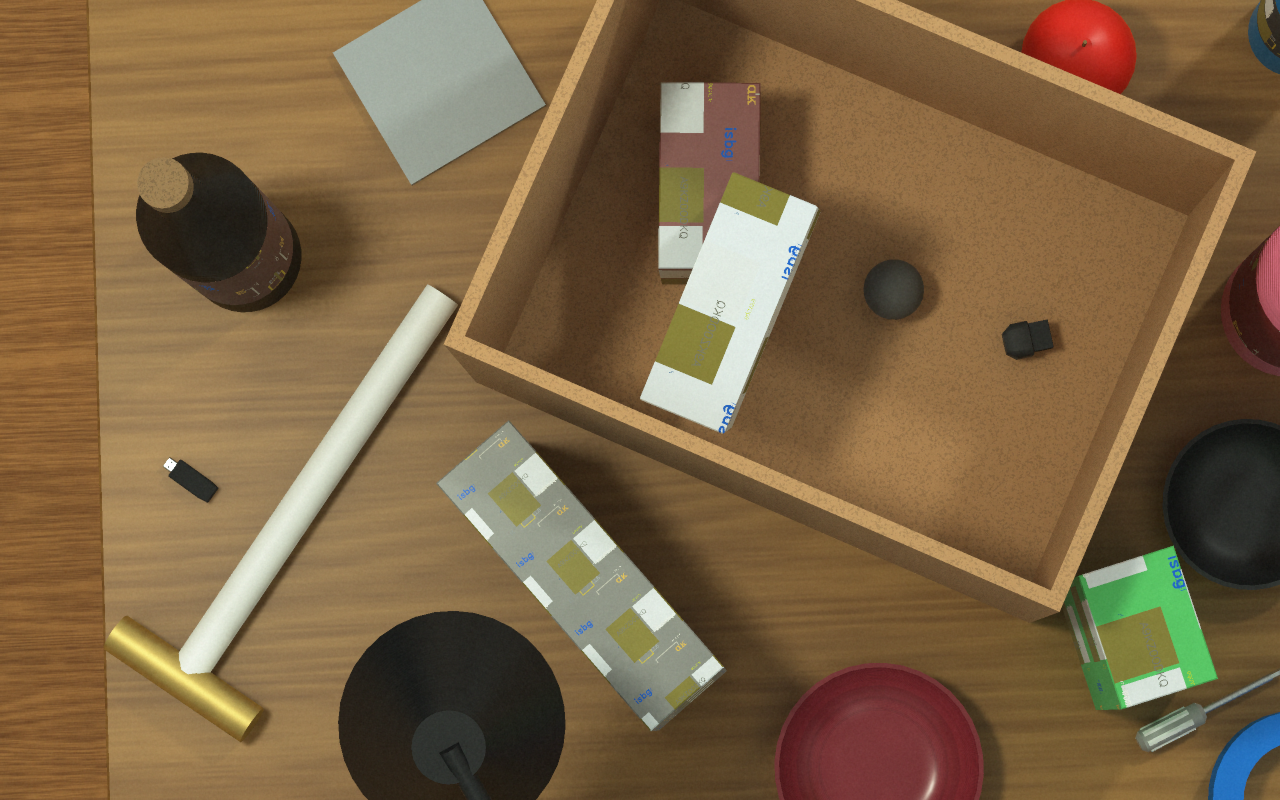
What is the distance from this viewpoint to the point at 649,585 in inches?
78.62

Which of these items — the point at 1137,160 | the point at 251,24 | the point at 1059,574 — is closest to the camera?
the point at 1059,574

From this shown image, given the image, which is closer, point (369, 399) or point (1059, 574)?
point (1059, 574)

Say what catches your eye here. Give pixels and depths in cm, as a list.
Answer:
- plug [1027, 339]: 213.8 cm
- bowl [1228, 504]: 214.1 cm

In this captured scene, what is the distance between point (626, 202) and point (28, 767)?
1.01m

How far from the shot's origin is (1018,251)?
7.098 ft

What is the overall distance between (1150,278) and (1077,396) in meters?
0.09

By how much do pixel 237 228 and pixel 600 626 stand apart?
1.079 feet

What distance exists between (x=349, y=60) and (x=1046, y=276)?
48.9 cm

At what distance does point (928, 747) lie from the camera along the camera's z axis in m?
2.13

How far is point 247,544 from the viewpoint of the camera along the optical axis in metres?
2.17

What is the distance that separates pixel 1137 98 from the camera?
7.131 ft

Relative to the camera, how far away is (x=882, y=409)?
215.7 centimetres

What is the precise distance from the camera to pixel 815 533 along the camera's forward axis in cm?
215.3

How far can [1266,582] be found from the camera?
211.4 centimetres

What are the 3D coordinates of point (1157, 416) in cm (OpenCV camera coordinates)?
(34.2, 1.1, 215.2)

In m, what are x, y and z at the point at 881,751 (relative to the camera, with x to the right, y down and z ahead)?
(0.158, 0.230, 2.134)

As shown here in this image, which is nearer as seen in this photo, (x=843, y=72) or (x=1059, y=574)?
(x=1059, y=574)
